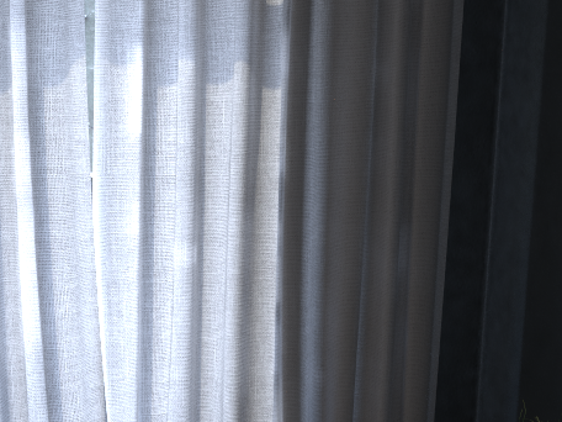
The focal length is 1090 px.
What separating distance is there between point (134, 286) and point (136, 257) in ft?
0.23

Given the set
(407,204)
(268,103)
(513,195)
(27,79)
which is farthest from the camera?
(513,195)

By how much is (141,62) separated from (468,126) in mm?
1013

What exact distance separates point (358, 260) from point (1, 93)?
94 centimetres

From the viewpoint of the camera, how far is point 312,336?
273cm

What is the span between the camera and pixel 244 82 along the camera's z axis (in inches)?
102

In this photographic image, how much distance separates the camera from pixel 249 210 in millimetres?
2606

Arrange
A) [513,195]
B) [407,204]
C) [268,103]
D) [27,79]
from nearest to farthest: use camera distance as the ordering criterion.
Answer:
[27,79]
[268,103]
[407,204]
[513,195]

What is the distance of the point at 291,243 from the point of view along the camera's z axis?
104 inches

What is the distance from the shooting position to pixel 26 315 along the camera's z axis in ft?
8.00

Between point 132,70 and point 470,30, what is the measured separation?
1.02 m

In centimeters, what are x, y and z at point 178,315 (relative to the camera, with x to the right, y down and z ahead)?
(-24, 25, 259)

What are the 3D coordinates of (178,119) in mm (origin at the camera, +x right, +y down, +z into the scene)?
(-237, -210, 2537)

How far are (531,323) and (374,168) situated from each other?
2.08 feet

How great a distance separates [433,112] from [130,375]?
0.99 metres

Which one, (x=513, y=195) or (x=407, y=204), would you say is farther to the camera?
(x=513, y=195)

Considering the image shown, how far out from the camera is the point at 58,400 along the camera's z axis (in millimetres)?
2420

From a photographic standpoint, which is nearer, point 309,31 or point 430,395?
point 309,31

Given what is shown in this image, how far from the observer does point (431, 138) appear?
2.76 metres

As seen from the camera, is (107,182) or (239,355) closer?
(107,182)

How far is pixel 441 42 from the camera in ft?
8.97

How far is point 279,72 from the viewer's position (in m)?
2.57

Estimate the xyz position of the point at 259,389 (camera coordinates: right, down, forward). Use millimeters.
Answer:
(-53, 434, 2644)
